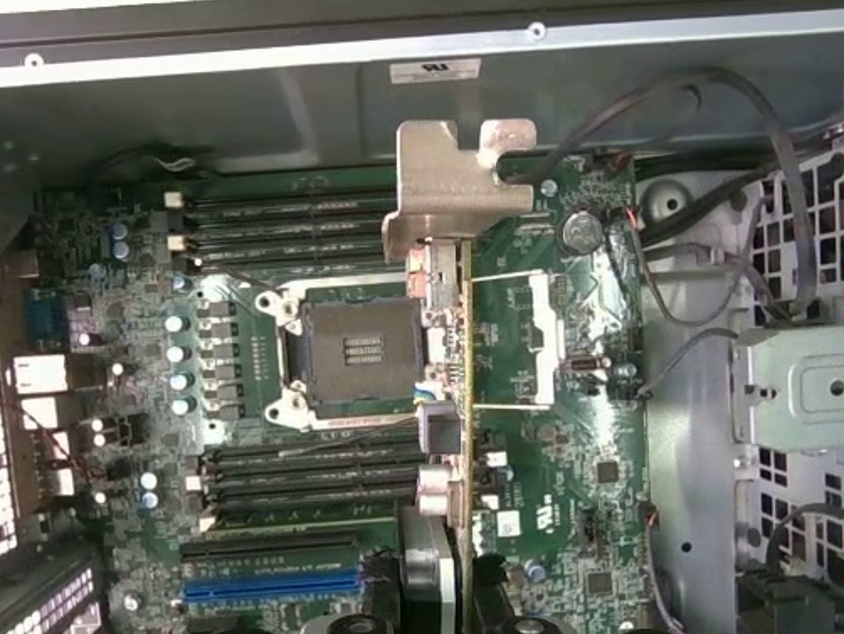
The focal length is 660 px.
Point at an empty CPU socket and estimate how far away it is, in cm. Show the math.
Pixel: (348, 353)
Opposite edges: (337, 279), (349, 428)
Span in the image = √((349 - 337)² + (428 - 279)²) = 149 px
Physical span ≈ 7.5 cm
Distance from the camera = focal length · physical span / span in the image = 660 · 7.5 / 149 = 33.2 cm
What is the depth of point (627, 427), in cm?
34.1
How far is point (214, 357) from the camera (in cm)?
32.8
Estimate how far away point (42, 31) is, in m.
0.178
